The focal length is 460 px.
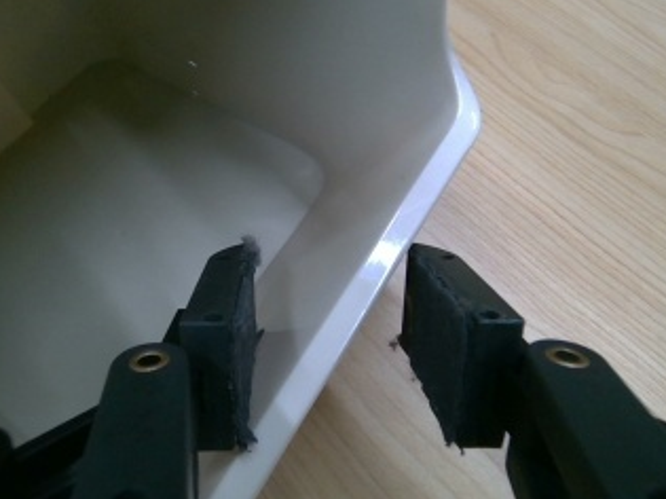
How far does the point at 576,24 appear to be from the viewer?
22.3cm

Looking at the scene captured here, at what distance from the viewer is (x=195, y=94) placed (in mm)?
186

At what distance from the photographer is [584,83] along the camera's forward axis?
0.21 m

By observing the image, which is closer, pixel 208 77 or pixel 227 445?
pixel 227 445

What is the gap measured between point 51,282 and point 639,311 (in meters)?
0.20

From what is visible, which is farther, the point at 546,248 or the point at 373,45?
the point at 546,248

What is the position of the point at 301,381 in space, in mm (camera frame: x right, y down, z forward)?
(-5, 21, 73)

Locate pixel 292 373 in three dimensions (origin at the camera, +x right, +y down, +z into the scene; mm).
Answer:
(-7, 20, 73)

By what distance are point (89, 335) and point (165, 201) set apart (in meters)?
0.05

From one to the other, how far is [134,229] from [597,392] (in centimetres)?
14.6

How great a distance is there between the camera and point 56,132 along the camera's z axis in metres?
0.18

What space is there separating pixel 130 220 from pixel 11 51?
8.0 cm

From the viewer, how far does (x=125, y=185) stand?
168 mm

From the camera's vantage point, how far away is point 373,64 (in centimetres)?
11.5

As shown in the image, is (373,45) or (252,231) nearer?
(373,45)

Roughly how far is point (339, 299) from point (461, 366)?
0.02m

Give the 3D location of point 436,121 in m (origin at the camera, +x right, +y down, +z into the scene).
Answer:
(0.022, -0.028, 0.101)

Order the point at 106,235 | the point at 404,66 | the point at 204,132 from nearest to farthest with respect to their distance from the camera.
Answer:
the point at 404,66, the point at 106,235, the point at 204,132

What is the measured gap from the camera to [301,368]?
0.241 ft

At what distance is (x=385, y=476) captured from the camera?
137 mm

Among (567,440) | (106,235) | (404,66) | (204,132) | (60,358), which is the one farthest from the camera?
(204,132)

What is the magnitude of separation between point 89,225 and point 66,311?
34 millimetres

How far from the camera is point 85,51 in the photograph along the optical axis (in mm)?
186
